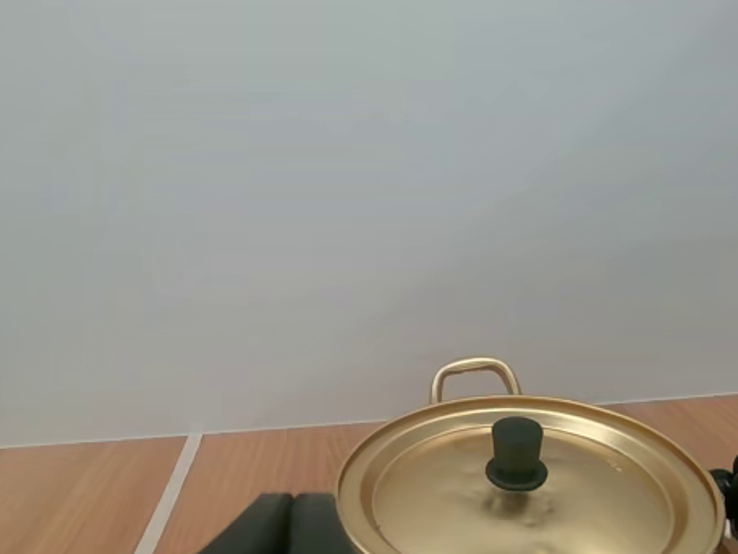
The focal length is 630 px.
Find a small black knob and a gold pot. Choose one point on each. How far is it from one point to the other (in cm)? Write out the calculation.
Small black knob: at (515, 468), depth ≈ 28.1 cm
Gold pot: at (539, 527), depth ≈ 25.9 cm
Offset in the image plane ≈ 2.1 cm
Depth offset = 28.1 - 25.9 = 2.2 cm
Total distance = √(offset in the image plane² + depth offset²) = √(2.1² + 2.2²) = 3.0 cm
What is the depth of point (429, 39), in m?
0.40
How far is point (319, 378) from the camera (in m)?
0.50
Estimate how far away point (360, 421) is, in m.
0.51
